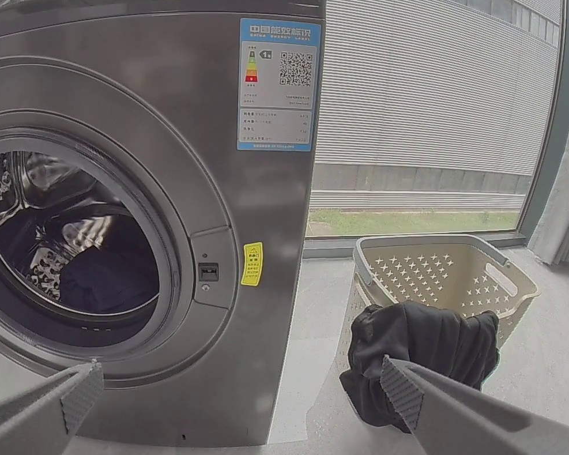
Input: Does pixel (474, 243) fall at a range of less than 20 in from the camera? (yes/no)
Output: No
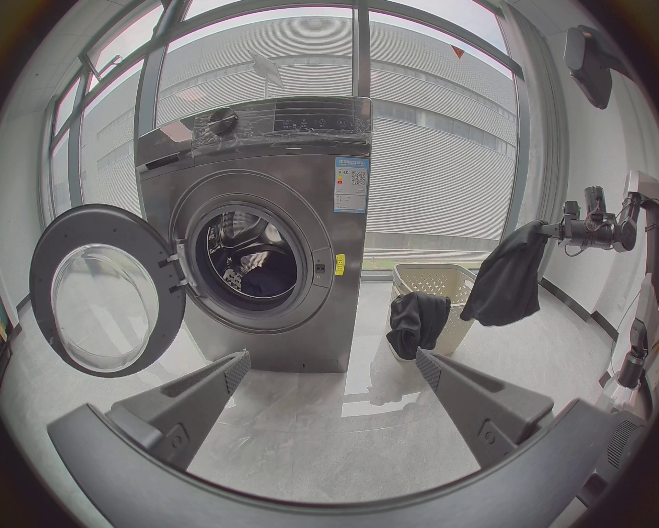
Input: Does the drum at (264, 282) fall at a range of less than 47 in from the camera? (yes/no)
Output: Yes
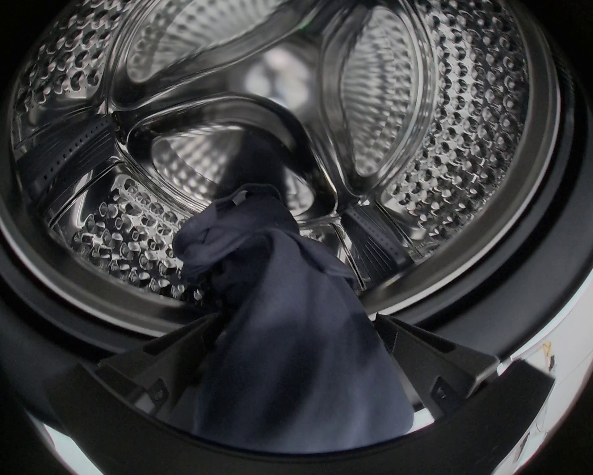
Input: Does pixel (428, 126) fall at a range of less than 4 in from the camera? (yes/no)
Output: No
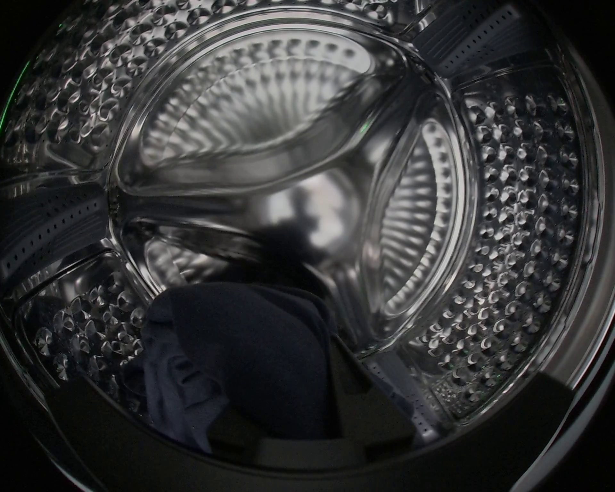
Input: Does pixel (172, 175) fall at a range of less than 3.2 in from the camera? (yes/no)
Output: No
